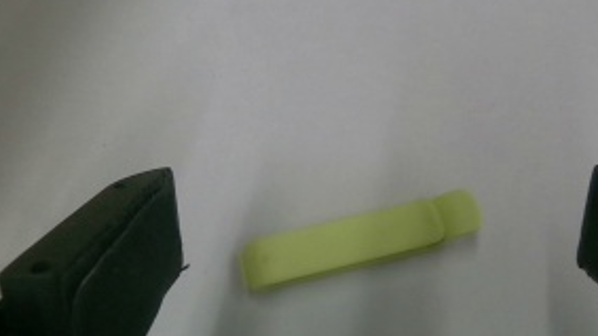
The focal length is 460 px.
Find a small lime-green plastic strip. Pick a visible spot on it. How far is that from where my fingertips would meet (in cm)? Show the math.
Where the fingertips would meet: pixel (373, 188), depth: about 11.4 cm
Small lime-green plastic strip: pixel (362, 242), depth: about 13.1 cm
Ahead = object depth - fingertip depth = 13.1 - 11.4 = 1.7 cm
Right of the fingertips: about -0.2 cm
Down from the fingertips: about 1.6 cm
Straight-line distance = sqrt(ahead^2 + right^2 + down^2) = sqrt(1.7^2 + (-0.2)^2 + 1.6^2) = 2.3 cm
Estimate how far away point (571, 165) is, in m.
0.157
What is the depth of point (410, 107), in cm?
16.3
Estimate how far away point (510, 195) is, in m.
0.152
